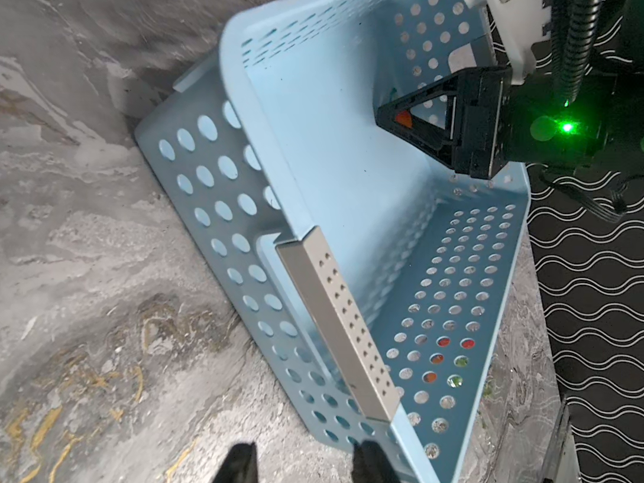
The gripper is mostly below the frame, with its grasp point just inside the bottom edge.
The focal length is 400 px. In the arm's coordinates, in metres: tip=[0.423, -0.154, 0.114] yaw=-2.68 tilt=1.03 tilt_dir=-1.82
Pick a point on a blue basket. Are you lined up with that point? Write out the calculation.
Blue basket: pixel (268, 152)
Going straight down, the gripper lands at: (126, 418)
Error right in the image ≈ -0.002 m
Error up in the image ≈ 0.080 m
Image right, in the arm's axes = (cos(yaw), sin(yaw)) = (cos(-2.68), sin(-2.68)) = (-0.895, -0.445)
Image up, in the arm's axes = (-sin(yaw), cos(yaw)) = (0.445, -0.895)
Move = error right × image right + error up × image up = -0.002 × (-0.895, -0.445) + 0.080 × (0.445, -0.895) = (0.037, -0.071) m
Target = tip + move = (0.423, -0.154) + (0.037, -0.071) = (0.460, -0.225) m
Length of the move = √(0.037² + (-0.071)²) = 0.080 m
Lined up (within 0.02 m)? 0.080 ≥ 0.02, so no
